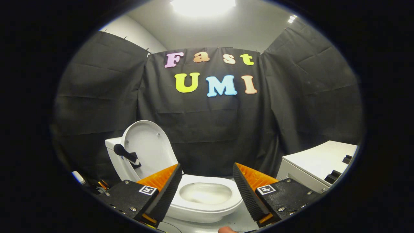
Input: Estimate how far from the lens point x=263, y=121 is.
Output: 113.0 cm.
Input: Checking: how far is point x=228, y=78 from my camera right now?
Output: 121.5 cm.
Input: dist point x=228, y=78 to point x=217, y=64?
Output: 32.2 cm.
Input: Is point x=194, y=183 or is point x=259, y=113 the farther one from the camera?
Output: Point x=259, y=113.
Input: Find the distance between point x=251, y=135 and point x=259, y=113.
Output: 30.9 cm.
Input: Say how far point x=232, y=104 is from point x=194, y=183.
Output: 98.0 cm.
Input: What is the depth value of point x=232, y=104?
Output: 116.4 cm.
